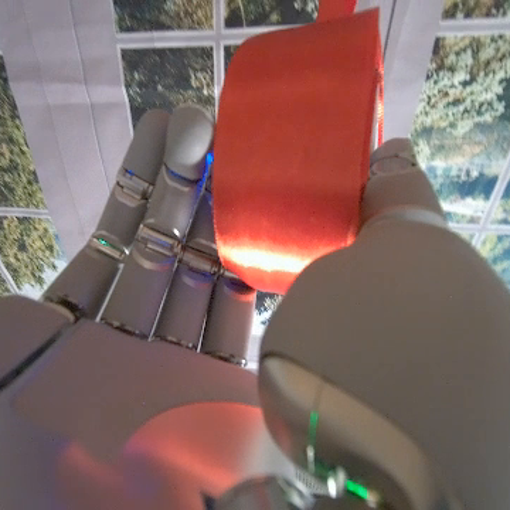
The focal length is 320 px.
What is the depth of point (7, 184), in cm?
47.3
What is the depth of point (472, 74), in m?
0.33
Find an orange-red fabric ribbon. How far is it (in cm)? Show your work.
Location: (301, 112)
Edges: (215, 133), (368, 154)
Apparent size = sqrt((368 - 215)^2 + (154 - 133)^2) = 154 px
Physical size: about 4.3 cm
Distance from the camera = focal length * physical size / apparent size = 320 * 4.3 / 154 = 8.9 cm
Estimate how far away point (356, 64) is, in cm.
8.1
